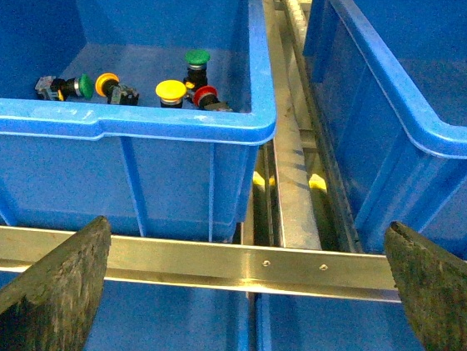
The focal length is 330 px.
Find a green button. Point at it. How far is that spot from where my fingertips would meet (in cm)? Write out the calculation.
Where the fingertips would meet: at (240, 225), depth ≈ 10.2 cm
Green button: at (195, 57), depth ≈ 53.0 cm
Forward = object depth − fingertip depth = 53.0 − 10.2 = 42.8 cm
Right of the fingertips ≈ -3.5 cm
Down from the fingertips ≈ -17.7 cm
Straight-line distance = √(forward² + right² + down²) = √(42.8² + (-3.5)² + (-17.7)²) = 46.4 cm
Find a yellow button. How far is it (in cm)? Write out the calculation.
Position in the image: (169, 90)
Edges: (156, 90), (186, 90)
Size in the image = 186 − 156 = 30 px
Actual size ≈ 4.2 cm
Distance = focal length × actual size / size in the image = 330 × 4.2 / 30 = 46.2 cm
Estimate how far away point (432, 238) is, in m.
0.297
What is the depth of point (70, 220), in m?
0.325
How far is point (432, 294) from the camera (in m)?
0.080
